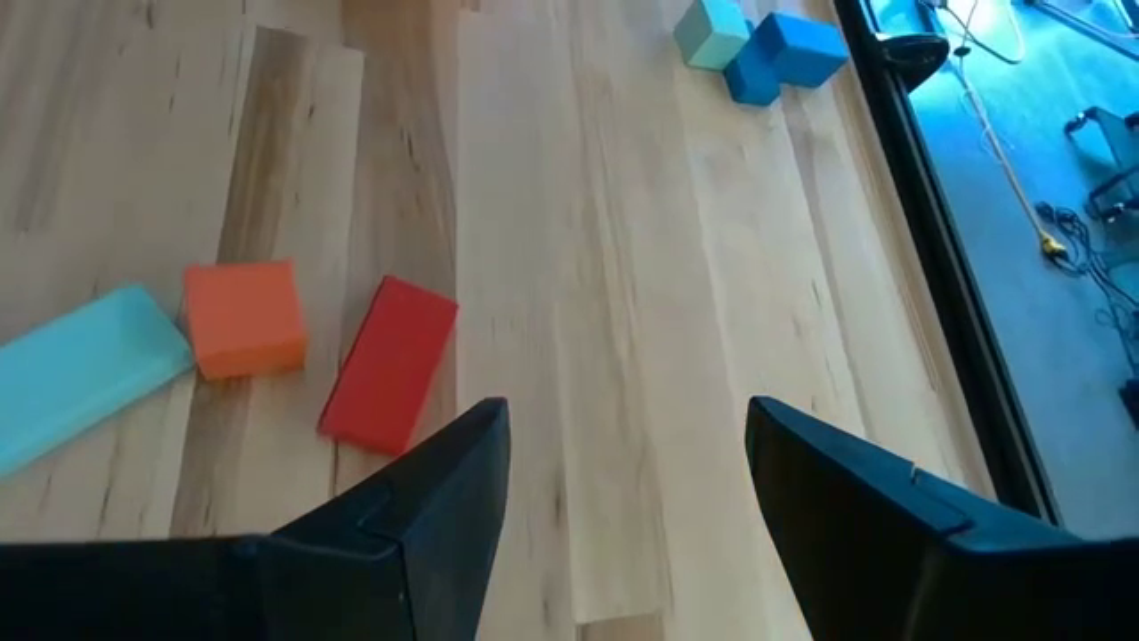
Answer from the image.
- Would a small pan to the left move the red block seen at (374, 408) closer to the edge of the picture?
- No.
- Moving the red block seen at (374, 408) away from the photo's centre by pushing: which side is the pusher on, right or left?
- Right.
